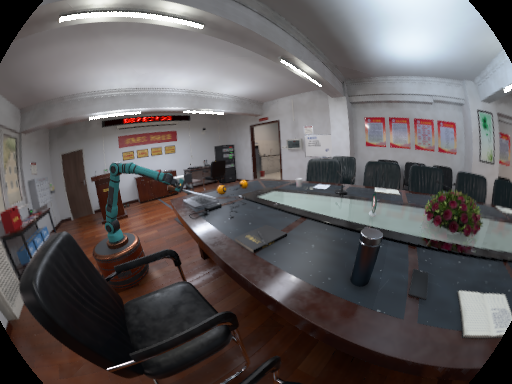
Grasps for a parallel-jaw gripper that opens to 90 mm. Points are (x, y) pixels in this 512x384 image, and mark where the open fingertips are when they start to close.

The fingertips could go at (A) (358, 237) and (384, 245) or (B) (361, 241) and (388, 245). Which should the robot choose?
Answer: A

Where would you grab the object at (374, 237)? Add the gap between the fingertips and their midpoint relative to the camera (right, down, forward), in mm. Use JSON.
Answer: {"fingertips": [[356, 239], [383, 245]], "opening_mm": 90, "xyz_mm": [334, 148, 413]}

